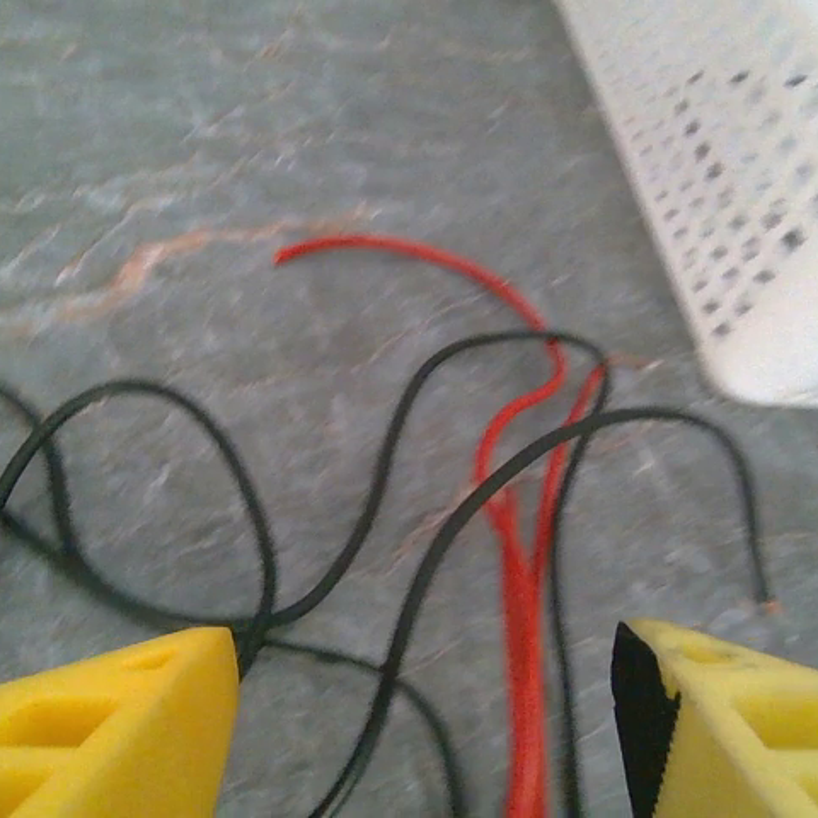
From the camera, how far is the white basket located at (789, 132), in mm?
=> 173
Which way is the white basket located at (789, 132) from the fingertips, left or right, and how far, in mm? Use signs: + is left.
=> -95
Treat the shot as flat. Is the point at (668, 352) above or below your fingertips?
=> above
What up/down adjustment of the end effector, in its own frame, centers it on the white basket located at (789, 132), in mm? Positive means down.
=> -62
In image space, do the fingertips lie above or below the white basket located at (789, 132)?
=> below
